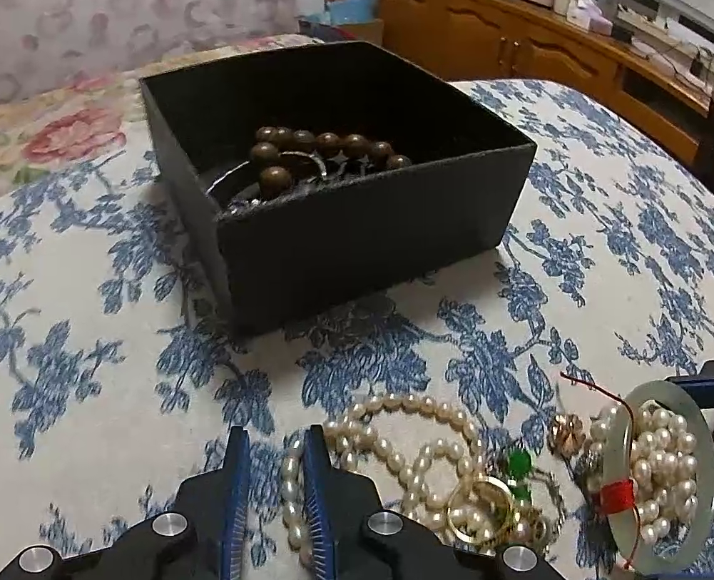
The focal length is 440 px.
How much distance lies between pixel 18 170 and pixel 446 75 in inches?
58.82

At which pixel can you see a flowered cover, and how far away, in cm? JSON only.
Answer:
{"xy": [29, 145], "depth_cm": 77.4}

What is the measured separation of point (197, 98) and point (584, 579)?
0.255m

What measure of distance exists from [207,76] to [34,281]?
0.127 m

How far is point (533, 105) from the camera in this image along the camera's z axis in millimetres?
340

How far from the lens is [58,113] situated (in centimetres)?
88.1

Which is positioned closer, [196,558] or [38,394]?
[196,558]

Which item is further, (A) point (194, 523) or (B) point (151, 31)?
(B) point (151, 31)

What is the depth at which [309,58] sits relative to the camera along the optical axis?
0.212 metres

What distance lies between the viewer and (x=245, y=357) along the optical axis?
145mm

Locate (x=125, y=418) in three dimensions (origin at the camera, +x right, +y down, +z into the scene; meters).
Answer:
(-0.074, 0.041, 0.123)

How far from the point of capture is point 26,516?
0.306 ft

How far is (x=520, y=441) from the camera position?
0.129 meters

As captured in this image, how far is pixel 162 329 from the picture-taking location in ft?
0.486

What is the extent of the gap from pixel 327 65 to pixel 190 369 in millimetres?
176

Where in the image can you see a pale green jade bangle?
(700,481)

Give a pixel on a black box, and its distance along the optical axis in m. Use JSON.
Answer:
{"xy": [371, 245], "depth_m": 0.146}

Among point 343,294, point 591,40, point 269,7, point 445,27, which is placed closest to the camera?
point 343,294

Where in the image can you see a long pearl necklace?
[393, 452]

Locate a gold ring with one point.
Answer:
[478,509]

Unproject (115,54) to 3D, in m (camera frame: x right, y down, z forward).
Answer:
(-0.995, -1.075, 1.515)

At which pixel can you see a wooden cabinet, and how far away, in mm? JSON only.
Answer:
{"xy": [528, 31], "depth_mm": 1197}

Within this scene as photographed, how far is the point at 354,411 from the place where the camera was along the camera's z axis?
0.133 m
